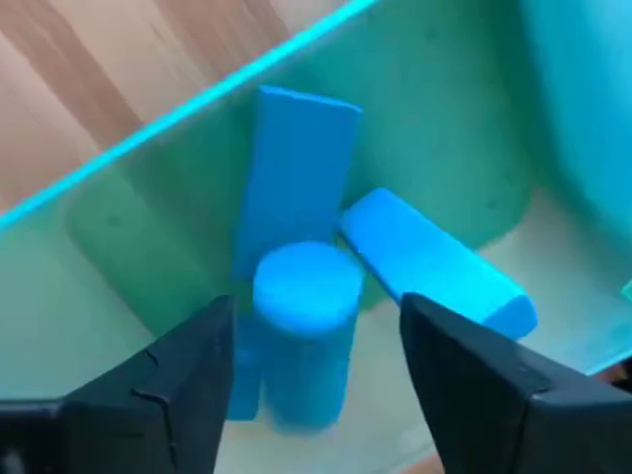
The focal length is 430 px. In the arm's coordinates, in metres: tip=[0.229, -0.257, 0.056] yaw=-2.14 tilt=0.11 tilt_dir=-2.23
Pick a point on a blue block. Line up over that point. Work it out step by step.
Blue block: at (304, 323)
Where the gripper would land: (318, 301)
Gap right in the image ≈ -0.004 m
Gap up in the image ≈ -0.005 m
Image right, in the arm's axes = (cos(yaw), sin(yaw)) = (cos(-2.14), sin(-2.14)) = (-0.539, -0.842)
Image up, in the arm's axes = (-sin(yaw), cos(yaw)) = (0.842, -0.539)
Move = gap right × image right + gap up × image up = -0.004 × (-0.539, -0.842) + (-0.005) × (0.842, -0.539) = (-0.002, 0.006) m
Target = tip + move = (0.229, -0.257) + (-0.002, 0.006) = (0.227, -0.251) m
Distance to move = √((-0.002)² + 0.006²) = 0.006 m
Lined up before moving (within 0.02 m)? 0.006 < 0.02, so yes
